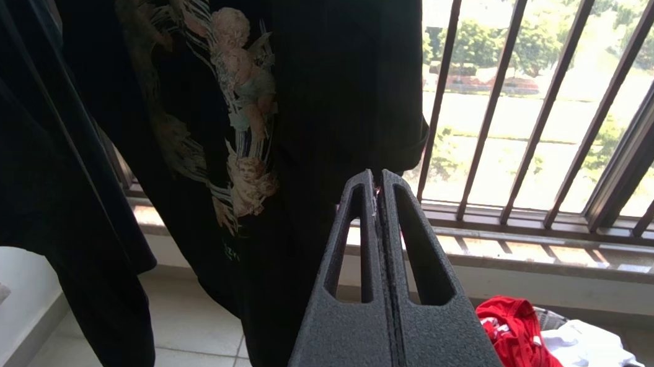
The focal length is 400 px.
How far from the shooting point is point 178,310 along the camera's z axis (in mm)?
1267

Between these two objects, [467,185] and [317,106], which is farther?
[467,185]

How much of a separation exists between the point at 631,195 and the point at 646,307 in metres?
0.377

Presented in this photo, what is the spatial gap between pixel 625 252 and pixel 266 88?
121.6cm

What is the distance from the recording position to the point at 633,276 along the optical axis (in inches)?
41.76

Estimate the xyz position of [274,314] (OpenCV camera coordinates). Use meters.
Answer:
(-0.072, 0.177, 0.538)

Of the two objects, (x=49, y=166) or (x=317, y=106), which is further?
(x=49, y=166)

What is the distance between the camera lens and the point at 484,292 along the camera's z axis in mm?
1198

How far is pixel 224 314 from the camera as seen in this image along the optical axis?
1259mm

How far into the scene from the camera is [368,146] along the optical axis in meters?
0.303

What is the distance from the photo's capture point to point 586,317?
1.212m

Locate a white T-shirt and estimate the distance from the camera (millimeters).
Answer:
(594, 356), 786 millimeters

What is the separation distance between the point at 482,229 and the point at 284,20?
100.9cm

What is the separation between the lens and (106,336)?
539mm

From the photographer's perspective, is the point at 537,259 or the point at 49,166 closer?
the point at 49,166

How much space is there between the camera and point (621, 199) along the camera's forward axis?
1056 millimetres

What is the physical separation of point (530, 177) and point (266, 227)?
2.949ft

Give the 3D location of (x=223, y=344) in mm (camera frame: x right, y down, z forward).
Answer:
(-310, 482, 1190)
